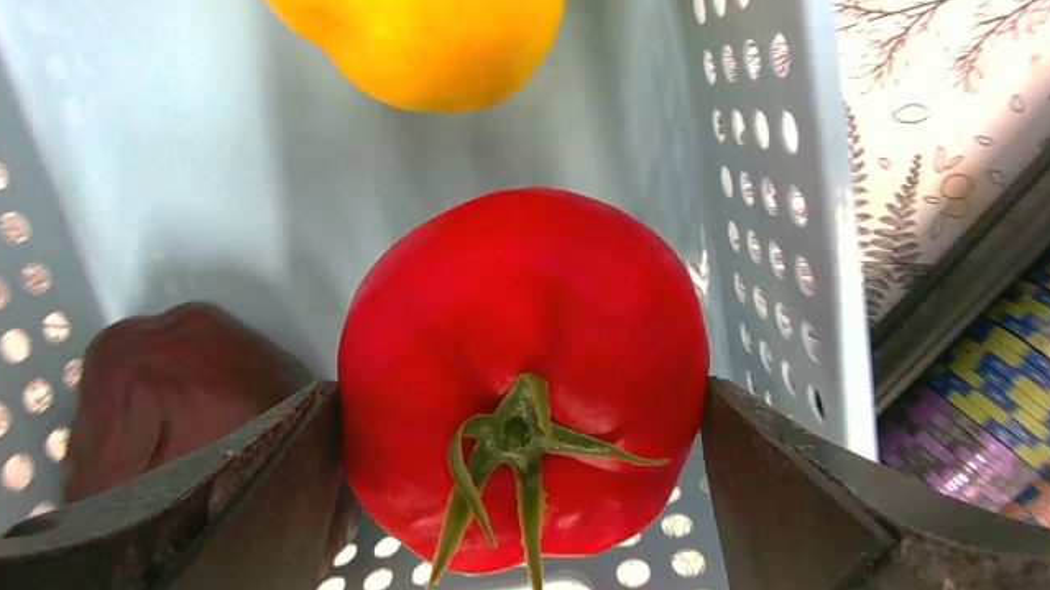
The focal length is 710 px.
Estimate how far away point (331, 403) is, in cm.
12.9
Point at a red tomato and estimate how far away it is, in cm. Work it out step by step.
Position in the image: (521, 367)
Edge pixels: (362, 503), (681, 265)
Apparent size = √((681 − 362)² + (503 − 265)²) = 398 px
Actual size ≈ 7.3 cm
Depth = focal length × actual size ÷ apparent size = 710 × 7.3 ÷ 398 = 13.0 cm
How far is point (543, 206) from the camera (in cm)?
12.8
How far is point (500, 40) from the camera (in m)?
0.153
